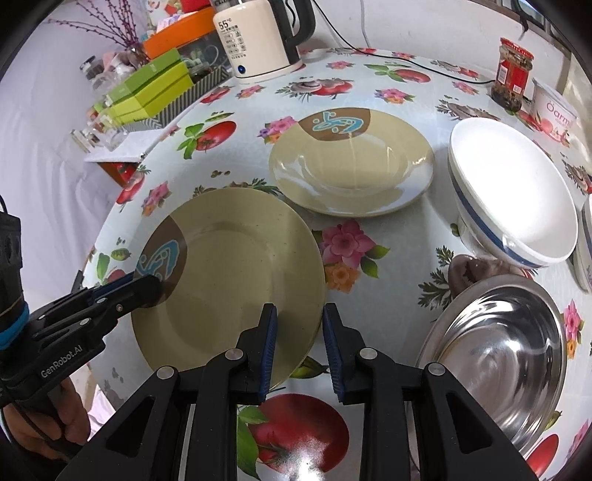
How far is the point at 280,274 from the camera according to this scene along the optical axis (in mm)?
139

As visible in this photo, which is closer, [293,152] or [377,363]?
[377,363]

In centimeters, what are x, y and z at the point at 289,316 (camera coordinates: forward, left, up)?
(12.6, 0.4, -3.7)

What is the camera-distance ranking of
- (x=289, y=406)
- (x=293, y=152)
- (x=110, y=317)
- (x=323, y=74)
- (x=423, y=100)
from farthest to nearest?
(x=323, y=74) → (x=423, y=100) → (x=293, y=152) → (x=289, y=406) → (x=110, y=317)

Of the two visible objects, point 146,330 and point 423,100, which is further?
point 423,100

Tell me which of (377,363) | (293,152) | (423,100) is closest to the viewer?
(377,363)

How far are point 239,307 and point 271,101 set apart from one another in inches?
11.90

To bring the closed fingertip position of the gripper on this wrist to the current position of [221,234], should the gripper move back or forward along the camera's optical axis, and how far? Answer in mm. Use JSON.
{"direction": "forward", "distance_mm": 31}

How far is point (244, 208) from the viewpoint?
0.156 m

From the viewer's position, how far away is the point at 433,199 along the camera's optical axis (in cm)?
16.2

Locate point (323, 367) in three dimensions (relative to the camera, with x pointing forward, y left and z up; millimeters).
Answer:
(132, -18, -74)

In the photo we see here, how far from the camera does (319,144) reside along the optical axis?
0.677 ft

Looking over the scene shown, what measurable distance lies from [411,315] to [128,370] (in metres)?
0.257

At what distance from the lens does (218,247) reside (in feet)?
0.519

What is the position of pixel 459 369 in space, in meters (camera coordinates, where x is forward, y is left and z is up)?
(0.106, -0.108, -0.078)

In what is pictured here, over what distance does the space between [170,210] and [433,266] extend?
0.264 m

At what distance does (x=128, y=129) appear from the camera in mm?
443

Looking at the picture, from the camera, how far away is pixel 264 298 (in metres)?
0.138

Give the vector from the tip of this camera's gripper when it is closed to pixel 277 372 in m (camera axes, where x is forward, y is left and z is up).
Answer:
(-0.016, 0.011, -0.031)

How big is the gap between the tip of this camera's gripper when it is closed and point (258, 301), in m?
0.027

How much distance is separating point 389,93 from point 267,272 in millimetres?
301

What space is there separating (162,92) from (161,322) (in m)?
0.489

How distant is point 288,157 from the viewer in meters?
0.199

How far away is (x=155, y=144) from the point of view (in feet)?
1.179

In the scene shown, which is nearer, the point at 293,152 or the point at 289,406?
the point at 289,406

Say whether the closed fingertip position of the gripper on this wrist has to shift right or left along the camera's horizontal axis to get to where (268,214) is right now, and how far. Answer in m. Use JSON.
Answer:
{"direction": "left", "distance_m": 0.019}

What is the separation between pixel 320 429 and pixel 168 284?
0.151 meters
